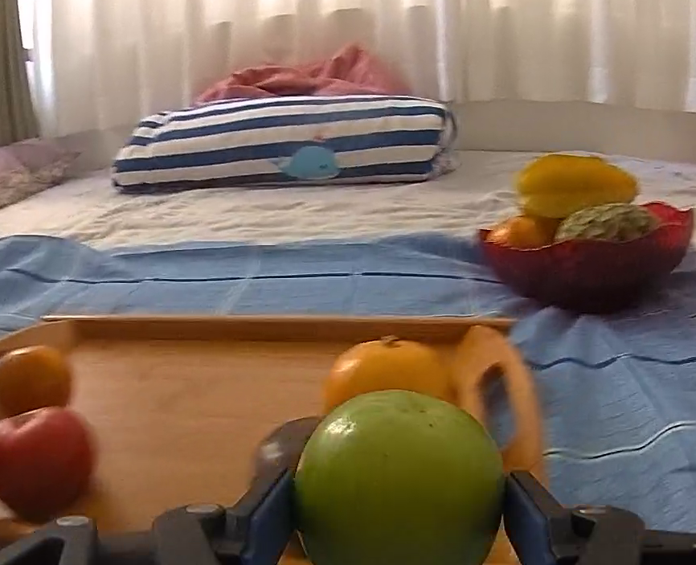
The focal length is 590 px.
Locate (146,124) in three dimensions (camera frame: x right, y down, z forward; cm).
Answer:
(-46.0, -36.2, 128.4)

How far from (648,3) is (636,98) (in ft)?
0.961

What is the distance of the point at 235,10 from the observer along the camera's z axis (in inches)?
63.94

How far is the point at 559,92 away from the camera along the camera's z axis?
1555mm

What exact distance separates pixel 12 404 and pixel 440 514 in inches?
11.84

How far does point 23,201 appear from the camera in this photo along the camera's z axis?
1.411 metres

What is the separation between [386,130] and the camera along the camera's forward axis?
1113 mm

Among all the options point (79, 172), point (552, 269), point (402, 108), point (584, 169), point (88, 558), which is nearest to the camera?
point (88, 558)

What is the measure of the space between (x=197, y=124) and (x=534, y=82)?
92.9cm

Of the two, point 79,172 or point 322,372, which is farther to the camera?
point 79,172

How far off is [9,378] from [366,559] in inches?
11.45

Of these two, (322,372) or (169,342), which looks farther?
(169,342)

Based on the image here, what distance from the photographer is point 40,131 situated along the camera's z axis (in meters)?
1.732

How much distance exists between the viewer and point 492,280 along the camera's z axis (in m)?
0.578

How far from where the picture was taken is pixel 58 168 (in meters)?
1.637

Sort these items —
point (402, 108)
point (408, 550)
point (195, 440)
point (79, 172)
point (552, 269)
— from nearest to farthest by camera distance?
point (408, 550) → point (195, 440) → point (552, 269) → point (402, 108) → point (79, 172)

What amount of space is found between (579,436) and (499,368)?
63mm

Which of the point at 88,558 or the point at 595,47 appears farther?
the point at 595,47

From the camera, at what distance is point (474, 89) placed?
1.579 meters

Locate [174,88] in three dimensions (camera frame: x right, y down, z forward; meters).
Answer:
(-0.517, -0.580, 1.669)

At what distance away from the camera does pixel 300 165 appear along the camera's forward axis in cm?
114.4

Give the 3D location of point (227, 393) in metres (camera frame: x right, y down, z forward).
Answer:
(-0.077, 0.069, 0.372)
